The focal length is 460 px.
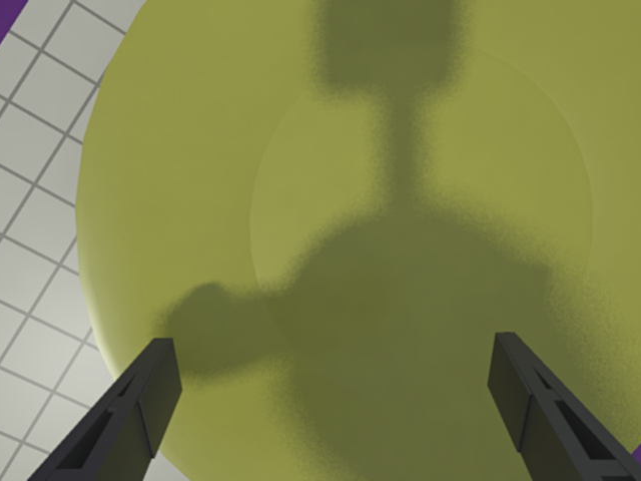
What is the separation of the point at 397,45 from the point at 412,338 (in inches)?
3.85

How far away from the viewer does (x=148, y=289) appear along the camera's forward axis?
13.3 centimetres

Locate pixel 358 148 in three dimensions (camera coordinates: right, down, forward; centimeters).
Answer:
(1.2, -3.0, 15.0)

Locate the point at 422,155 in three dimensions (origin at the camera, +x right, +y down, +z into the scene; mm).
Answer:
(34, -28, 154)

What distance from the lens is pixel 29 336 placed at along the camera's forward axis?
5.52 inches

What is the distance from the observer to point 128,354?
0.131 meters

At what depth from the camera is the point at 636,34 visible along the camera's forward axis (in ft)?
0.507

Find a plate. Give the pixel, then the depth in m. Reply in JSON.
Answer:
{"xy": [399, 223], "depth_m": 0.154}

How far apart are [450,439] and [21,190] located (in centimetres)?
15.8

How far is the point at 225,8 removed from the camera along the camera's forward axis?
0.131 metres

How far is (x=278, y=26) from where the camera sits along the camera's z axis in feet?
0.448

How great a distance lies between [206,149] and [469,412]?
125 millimetres

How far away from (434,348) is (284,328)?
0.053 metres

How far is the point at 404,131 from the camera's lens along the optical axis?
0.152 meters

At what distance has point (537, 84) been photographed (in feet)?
0.522
